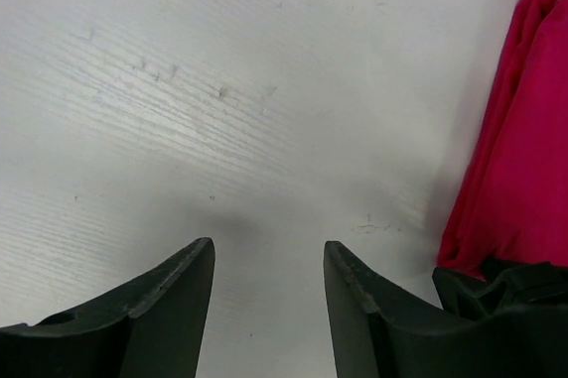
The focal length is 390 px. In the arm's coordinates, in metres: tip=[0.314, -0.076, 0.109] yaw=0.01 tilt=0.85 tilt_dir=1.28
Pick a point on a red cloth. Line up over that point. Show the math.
Red cloth: at (530, 200)
Where the gripper would land: (225, 218)
Error right in the picture ≈ 0.207 m
Error up in the picture ≈ 0.009 m
Picture right, in the arm's axes = (cos(yaw), sin(yaw)) = (cos(0.01), sin(0.01)) = (1.000, 0.010)
Picture up, in the arm's axes = (-sin(yaw), cos(yaw)) = (-0.010, 1.000)
Move = error right × picture right + error up × picture up = 0.207 × (1.000, 0.010) + 0.009 × (-0.010, 1.000) = (0.207, 0.011) m
New position = tip + move = (0.314, -0.076) + (0.207, 0.011) = (0.521, -0.065) m
Distance to move = √(0.207² + 0.011²) = 0.207 m
Lined up before moving (within 0.02 m)? 0.207 ≥ 0.02, so no
